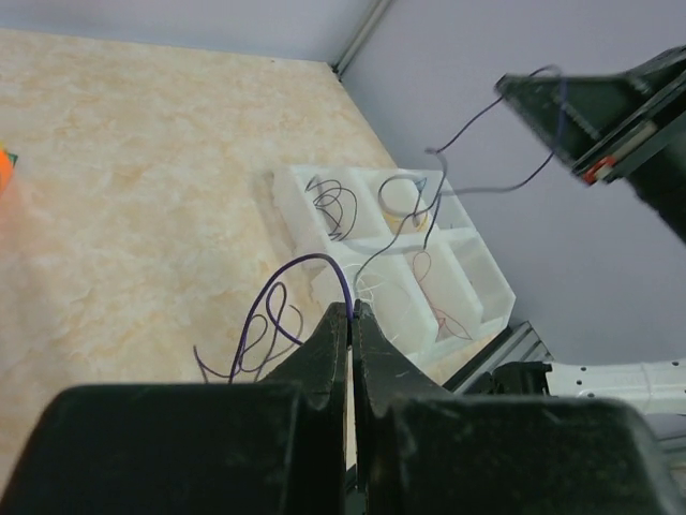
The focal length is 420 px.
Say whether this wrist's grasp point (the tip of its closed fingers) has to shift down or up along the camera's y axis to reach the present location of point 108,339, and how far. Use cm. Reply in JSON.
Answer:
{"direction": "down", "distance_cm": 6.4}

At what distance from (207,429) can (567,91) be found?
1.069 ft

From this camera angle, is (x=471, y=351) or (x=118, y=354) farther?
(x=471, y=351)

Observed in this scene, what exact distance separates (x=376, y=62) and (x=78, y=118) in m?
0.643

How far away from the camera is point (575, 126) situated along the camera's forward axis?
0.948ft

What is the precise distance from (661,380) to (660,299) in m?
0.267

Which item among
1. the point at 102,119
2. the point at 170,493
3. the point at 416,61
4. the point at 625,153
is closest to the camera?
the point at 170,493

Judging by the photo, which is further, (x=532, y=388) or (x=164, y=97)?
(x=164, y=97)

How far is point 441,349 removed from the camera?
0.625m

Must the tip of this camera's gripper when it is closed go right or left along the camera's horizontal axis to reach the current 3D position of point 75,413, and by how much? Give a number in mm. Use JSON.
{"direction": "left", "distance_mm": 23}

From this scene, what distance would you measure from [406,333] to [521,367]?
0.522ft

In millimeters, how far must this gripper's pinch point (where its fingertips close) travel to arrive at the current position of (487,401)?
117

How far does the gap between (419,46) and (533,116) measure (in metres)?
0.669

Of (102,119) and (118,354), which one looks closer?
(118,354)

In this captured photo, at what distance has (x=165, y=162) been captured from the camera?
57.5 centimetres

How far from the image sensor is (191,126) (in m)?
0.634

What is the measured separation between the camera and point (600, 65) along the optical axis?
0.672 metres

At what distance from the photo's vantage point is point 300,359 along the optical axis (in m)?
0.093

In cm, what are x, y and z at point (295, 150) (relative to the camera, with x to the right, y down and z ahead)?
(-9.4, -19.0, 73.9)

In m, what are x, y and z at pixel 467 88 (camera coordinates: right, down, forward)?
(0.237, -0.336, 0.826)

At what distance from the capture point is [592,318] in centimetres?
78.2

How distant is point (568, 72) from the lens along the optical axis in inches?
27.72

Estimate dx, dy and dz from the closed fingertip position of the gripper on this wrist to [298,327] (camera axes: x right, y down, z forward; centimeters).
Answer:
(-6.8, 7.4, 41.1)

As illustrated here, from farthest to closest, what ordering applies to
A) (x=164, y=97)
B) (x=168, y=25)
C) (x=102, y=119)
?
(x=168, y=25)
(x=164, y=97)
(x=102, y=119)

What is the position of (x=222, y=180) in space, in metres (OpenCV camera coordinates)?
(-0.185, -0.114, 0.614)

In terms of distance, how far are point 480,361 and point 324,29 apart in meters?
0.741

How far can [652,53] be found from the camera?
0.627m
